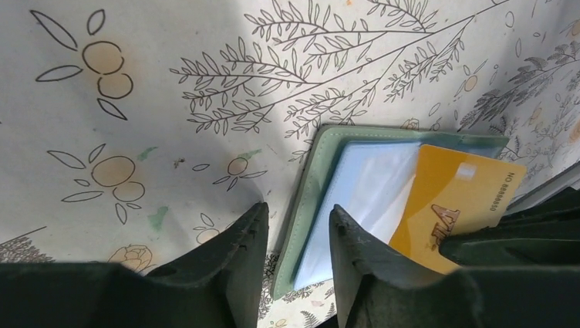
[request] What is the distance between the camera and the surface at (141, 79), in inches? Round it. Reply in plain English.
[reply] Close to 4 inches.
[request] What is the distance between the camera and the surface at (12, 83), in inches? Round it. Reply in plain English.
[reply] Close to 3 inches.
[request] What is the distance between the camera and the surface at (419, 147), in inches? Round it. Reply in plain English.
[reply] Close to 7 inches.
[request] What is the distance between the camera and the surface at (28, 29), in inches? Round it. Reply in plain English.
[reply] Close to 3 inches.
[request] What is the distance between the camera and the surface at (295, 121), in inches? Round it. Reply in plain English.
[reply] Close to 5 inches.
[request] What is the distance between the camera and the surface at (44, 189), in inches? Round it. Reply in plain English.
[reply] Close to 4 inches.
